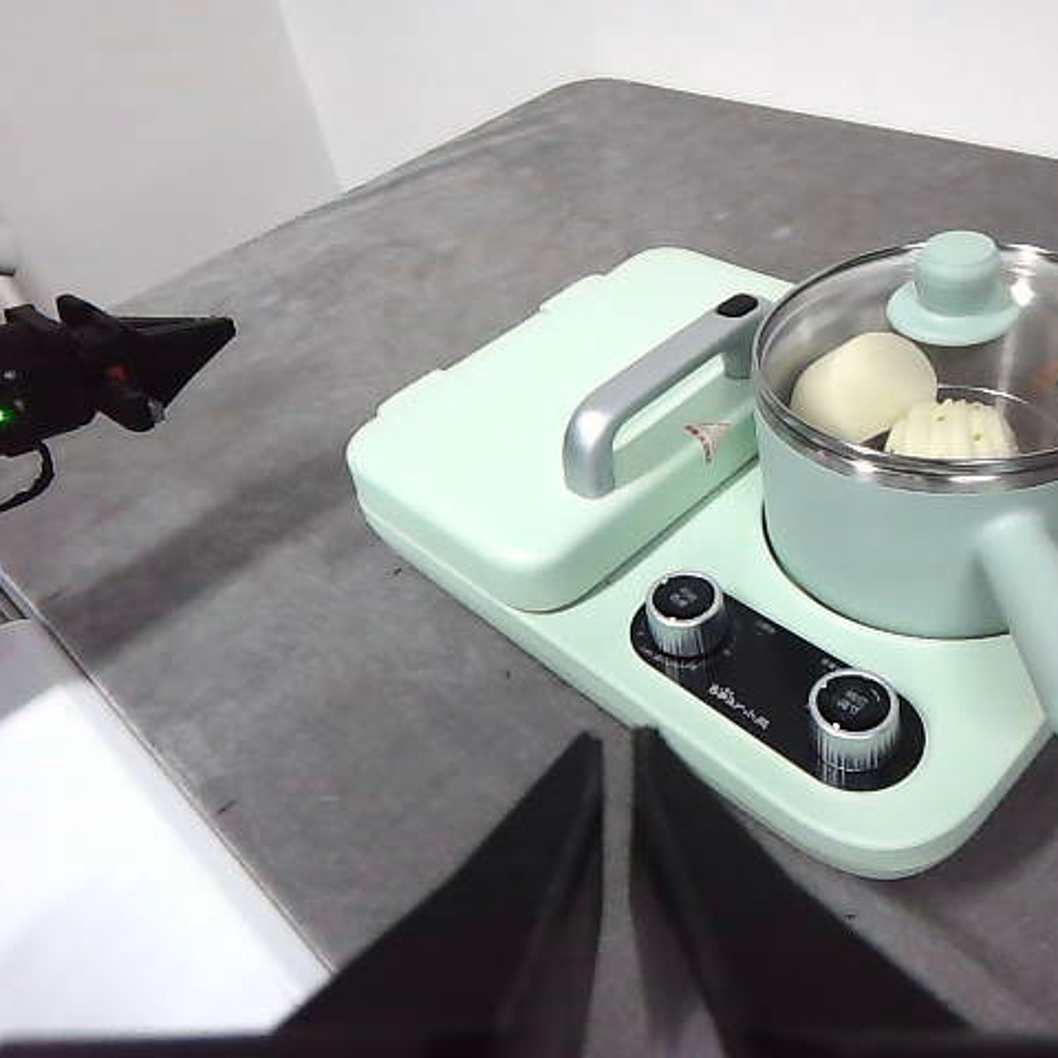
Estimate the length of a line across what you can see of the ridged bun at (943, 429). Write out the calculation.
Actual span ≈ 4.6 cm
Opposite edges: (891, 429), (1010, 429)
Span in pixels = 1010 - 891 = 119 px
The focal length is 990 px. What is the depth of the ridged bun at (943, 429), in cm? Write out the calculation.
Distance = focal length · actual span / span in pixels = 990 · 4.6 / 119 = 38.3 cm
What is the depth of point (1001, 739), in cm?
36.6
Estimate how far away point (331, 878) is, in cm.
42.9
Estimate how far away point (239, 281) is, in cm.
87.4
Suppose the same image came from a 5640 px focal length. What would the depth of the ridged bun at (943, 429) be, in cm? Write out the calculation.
Distance = focal length · actual span / span in pixels = 5640 · 4.6 / 119 = 218.0 cm
